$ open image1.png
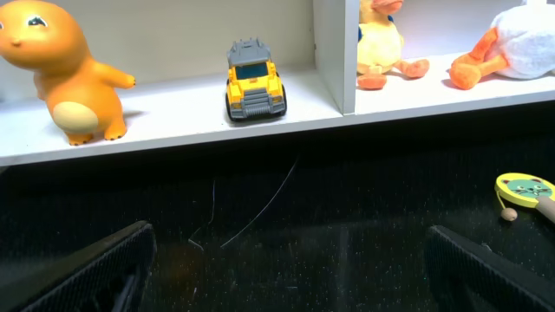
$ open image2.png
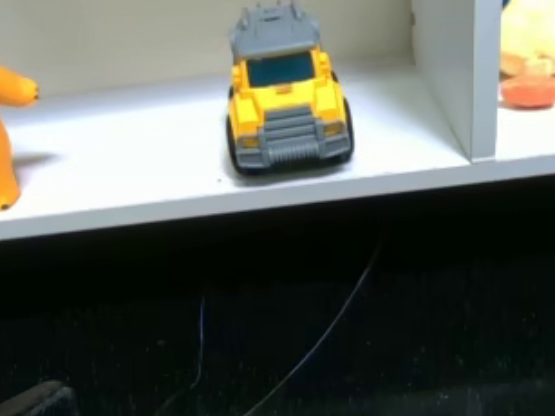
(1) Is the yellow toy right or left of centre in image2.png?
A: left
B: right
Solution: B
